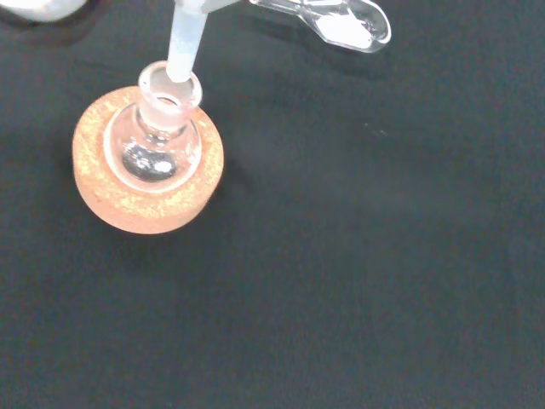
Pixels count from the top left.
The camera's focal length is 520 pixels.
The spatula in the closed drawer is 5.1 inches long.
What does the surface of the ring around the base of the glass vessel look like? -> Speckled and grainy, like cork
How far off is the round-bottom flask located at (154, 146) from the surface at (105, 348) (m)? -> 0.106
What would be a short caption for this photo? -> Small glass flask on a cork ring
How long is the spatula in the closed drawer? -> The spatula in the closed drawer is 5.1 inches long.
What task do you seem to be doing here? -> I seem to be working at the mouth of a small glass flask with a pale, narrow tip.
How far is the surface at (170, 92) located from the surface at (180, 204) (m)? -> 0.068
